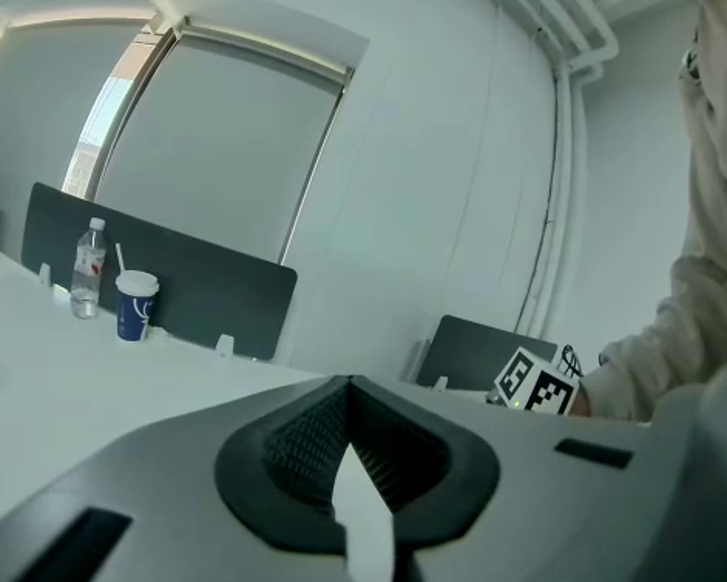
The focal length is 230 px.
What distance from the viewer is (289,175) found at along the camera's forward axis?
696 millimetres

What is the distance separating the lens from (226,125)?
58.3 centimetres

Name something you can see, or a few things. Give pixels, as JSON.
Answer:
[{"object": "water bottle", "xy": [87, 266]}, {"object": "straw", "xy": [119, 258]}]

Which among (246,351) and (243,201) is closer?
(246,351)

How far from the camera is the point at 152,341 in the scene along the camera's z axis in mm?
404

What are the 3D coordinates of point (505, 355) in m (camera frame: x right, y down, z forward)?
(0.564, 0.264, 0.850)

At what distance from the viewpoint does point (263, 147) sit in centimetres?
64.4

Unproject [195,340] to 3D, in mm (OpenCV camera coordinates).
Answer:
(-395, 125, 472)

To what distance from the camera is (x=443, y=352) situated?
72.2 cm

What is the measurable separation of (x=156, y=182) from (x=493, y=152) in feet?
4.129

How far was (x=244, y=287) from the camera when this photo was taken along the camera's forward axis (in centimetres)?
48.6

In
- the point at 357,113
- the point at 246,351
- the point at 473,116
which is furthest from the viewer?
the point at 473,116

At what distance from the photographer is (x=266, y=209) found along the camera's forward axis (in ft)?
2.269

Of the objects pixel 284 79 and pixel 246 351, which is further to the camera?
pixel 284 79

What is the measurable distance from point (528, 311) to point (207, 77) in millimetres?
1659

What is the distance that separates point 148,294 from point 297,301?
1.164 ft

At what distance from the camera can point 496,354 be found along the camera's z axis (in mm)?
823

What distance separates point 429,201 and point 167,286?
78.3 cm
